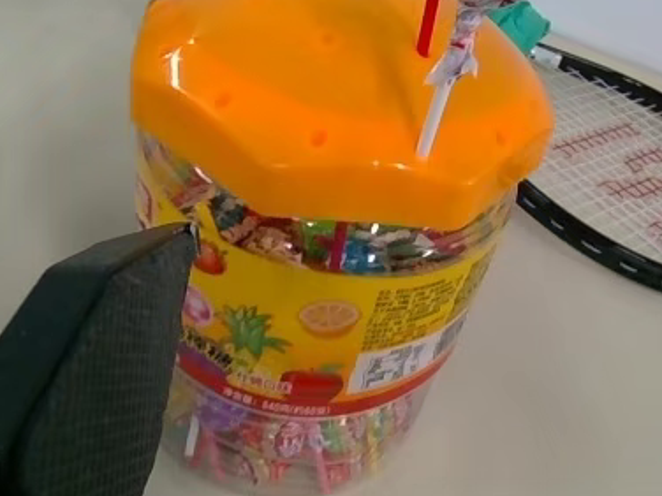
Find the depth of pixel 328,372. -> ~0.249 meters
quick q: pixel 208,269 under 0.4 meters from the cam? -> yes
